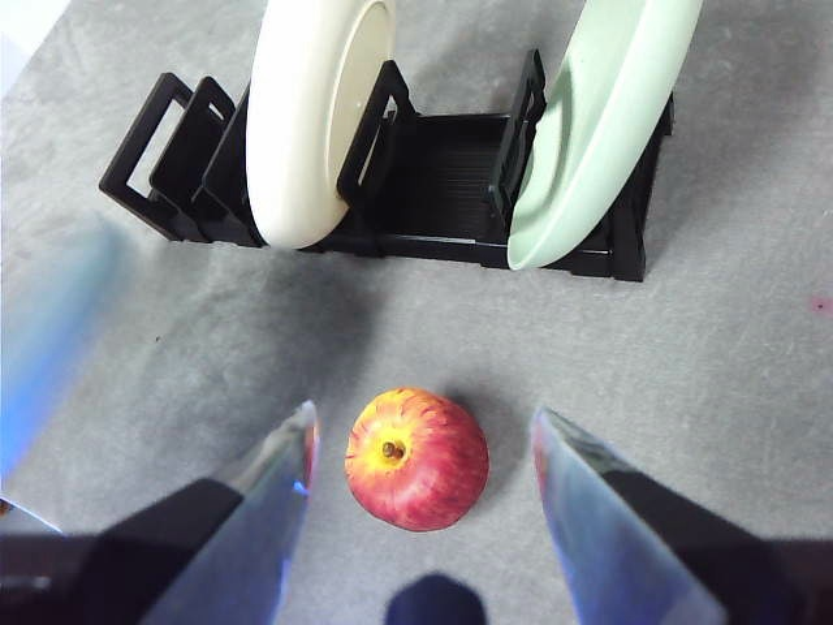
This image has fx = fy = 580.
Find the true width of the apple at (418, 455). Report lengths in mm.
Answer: I'd say 72 millimetres.
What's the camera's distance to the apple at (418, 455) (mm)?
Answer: Estimated at 276 millimetres.
